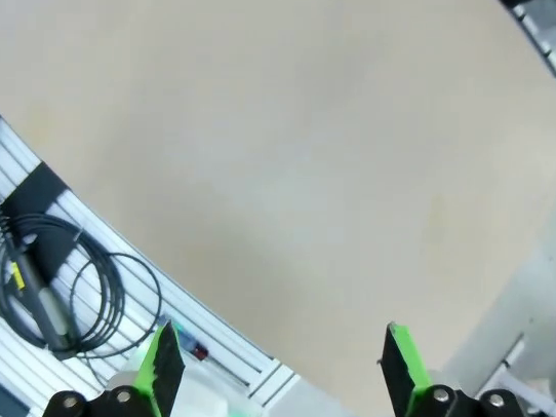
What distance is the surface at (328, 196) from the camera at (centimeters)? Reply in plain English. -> Estimated at 40.7 cm.
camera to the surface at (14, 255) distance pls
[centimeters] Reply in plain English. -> I'd say 43.1 cm.
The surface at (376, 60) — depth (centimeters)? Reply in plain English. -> It's roughly 40.7 cm from the lens.
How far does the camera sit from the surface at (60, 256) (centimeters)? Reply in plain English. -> It's 48.3 cm away.
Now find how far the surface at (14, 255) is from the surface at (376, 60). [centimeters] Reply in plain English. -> I'd say 54.6 cm.
